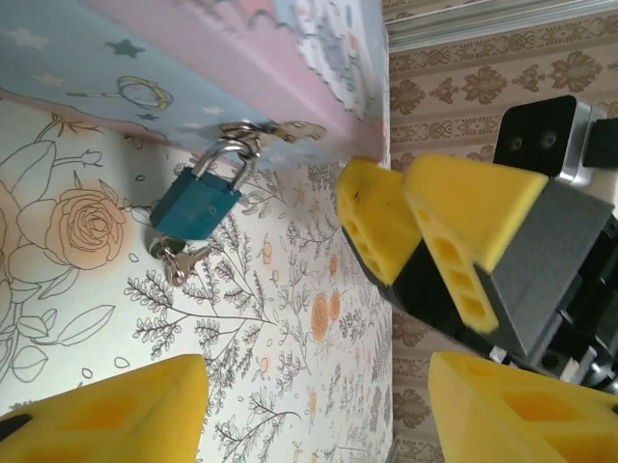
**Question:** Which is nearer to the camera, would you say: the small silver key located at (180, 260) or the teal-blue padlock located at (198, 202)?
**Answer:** teal-blue padlock

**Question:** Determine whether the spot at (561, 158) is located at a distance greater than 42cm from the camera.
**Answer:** No.

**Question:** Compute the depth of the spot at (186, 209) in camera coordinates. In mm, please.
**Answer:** 132

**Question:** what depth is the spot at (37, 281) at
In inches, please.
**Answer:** 4.1

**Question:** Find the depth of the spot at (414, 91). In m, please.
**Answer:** 0.696

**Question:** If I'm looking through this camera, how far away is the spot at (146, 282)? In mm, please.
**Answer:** 142

